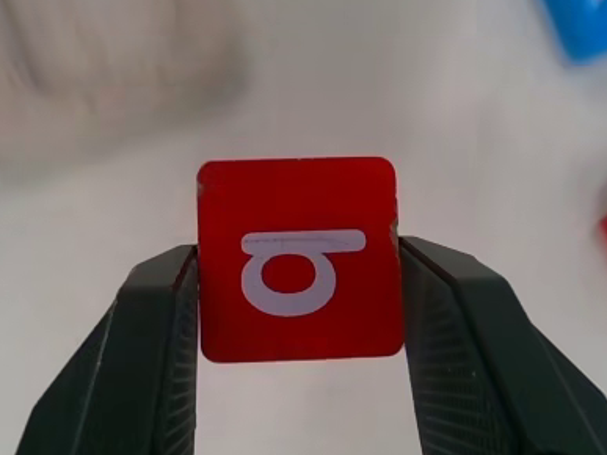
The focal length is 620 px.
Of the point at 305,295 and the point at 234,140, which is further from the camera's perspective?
the point at 234,140

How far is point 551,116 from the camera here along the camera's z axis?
0.537ft

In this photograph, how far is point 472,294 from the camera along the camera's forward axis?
0.250 ft

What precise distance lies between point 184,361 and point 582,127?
0.431ft

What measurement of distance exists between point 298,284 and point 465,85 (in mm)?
91

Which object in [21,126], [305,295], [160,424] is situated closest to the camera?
[160,424]

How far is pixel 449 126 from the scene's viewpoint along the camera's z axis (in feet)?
0.526

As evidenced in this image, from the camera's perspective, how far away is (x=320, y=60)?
0.510 feet

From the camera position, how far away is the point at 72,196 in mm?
142

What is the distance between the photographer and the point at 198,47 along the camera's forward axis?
14.9 cm

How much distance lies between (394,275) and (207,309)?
0.029m

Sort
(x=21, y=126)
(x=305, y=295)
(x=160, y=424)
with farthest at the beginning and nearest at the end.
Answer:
(x=21, y=126) → (x=305, y=295) → (x=160, y=424)

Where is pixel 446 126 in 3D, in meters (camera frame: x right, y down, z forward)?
(0.036, -0.026, 0.160)

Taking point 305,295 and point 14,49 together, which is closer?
point 305,295

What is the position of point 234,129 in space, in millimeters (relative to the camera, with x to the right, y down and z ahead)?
(-17, -24, 149)

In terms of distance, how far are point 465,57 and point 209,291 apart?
0.103 m

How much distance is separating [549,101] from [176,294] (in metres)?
0.125

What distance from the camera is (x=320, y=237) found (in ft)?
0.318

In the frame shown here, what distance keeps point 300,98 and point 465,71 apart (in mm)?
44

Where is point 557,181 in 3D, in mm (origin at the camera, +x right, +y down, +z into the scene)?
(65, -12, 162)

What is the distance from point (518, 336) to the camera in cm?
7.0

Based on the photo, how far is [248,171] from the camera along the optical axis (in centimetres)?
9.8

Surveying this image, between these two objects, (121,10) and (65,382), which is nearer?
(65,382)
